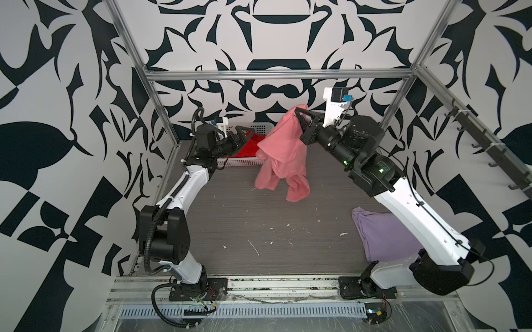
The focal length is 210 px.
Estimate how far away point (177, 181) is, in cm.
55.2
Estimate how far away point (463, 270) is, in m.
0.38
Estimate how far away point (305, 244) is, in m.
0.86
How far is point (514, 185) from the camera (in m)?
0.54
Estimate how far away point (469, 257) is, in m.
0.39
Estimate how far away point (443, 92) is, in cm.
77.7
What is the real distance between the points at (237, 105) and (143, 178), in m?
0.57
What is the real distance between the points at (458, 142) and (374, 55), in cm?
47.4
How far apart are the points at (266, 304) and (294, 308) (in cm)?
9.3
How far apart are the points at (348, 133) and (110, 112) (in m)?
0.81
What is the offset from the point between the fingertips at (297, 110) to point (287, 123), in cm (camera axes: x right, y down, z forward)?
-2.4, 3.0, 3.1
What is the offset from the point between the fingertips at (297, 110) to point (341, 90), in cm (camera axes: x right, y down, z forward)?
7.9, -1.4, -11.5
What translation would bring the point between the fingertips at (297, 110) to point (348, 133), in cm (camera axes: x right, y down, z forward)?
8.5, 8.2, -13.8
